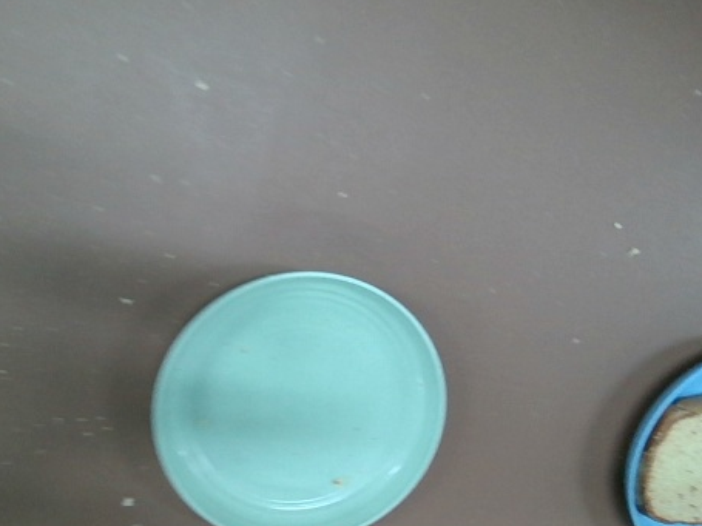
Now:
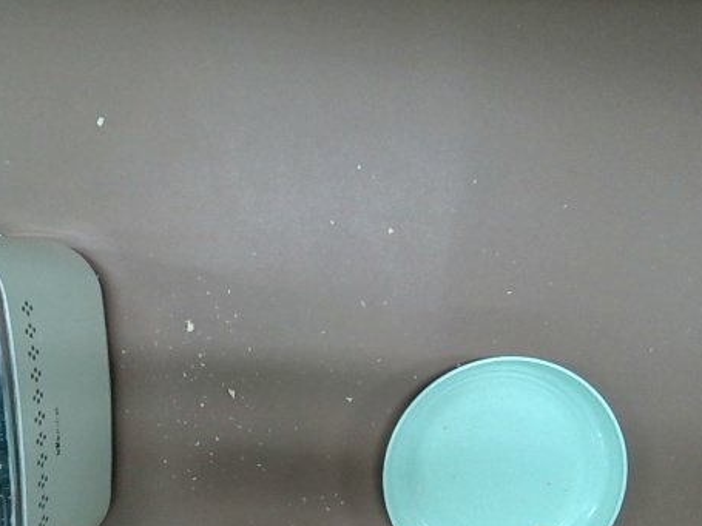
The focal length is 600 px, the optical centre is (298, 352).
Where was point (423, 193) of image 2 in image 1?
[251, 42]
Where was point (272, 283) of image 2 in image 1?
[31, 128]
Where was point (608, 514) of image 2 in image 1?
[416, 469]
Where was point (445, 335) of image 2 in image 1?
[257, 236]
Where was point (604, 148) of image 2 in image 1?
[481, 31]
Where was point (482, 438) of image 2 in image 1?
[286, 369]
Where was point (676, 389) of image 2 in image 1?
[510, 338]
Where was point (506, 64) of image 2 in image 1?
out of view
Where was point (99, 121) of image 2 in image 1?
out of view
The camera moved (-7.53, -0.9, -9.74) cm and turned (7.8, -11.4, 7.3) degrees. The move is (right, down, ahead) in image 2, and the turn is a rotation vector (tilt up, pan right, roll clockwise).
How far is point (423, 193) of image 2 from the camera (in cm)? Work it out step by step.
In image 1: (251, 42)
Lens distortion: small
Without the rotation = (251, 42) rotated by (-7.8, 11.4, -7.3) degrees = (338, 140)
Shift in x = 338 − 423 = -85 px
Pixels from centre = 338 − 298 = 40 px
Depth = (focal length × move right − pixels from centre × move ahead) / shift = (600 × (-7.53) − 40 × (-9.74)) / (-85) = (-4518 − (-389.6)) / (-85) = -4128.4 / (-85) = 48.6 cm
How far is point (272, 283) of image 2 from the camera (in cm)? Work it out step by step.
In image 1: (31, 128)
Lens distortion: small
Without the rotation = (31, 128) rotated by (-7.8, 11.4, -7.3) degrees = (152, 253)
Shift in x = 152 − 272 = -120 px
Pixels from centre = 152 − 298 = -146 px
Depth = (focal length × move right − pixels from centre × move ahead) / shift = (600 × (-7.53) − (-146) × (-9.74)) / (-120) = (-4518 − 1422.04) / (-120) = -5940.04 / (-120) = 49.5 cm
